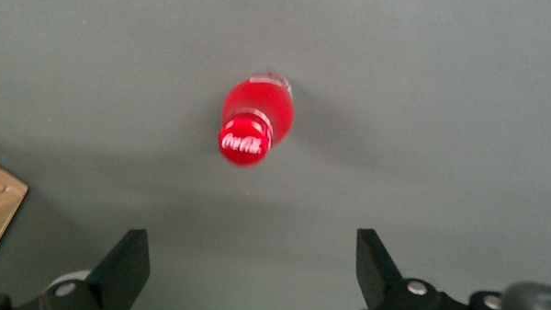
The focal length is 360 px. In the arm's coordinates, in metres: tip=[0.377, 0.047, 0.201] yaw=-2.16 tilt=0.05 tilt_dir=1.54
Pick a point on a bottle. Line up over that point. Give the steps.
Bottle: at (257, 111)
Going straight down, the gripper lands at: (271, 133)
Gap right in the image ≈ 0.001 m
Gap up in the image ≈ 0.049 m
Image right, in the arm's axes = (cos(yaw), sin(yaw)) = (cos(-2.16), sin(-2.16)) = (-0.556, -0.831)
Image up, in the arm's axes = (-sin(yaw), cos(yaw)) = (0.831, -0.556)
Move = gap right · image right + gap up · image up = 0.001 · (-0.556, -0.831) + 0.049 · (0.831, -0.556) = (0.040, -0.028) m
Target = tip + move = (0.377, 0.047) + (0.040, -0.028) = (0.417, 0.019) m
Length of the move = √(0.040² + (-0.028)²) = 0.049 m
Lined up already (within 0.02 m)? 0.049 ≥ 0.02, so no
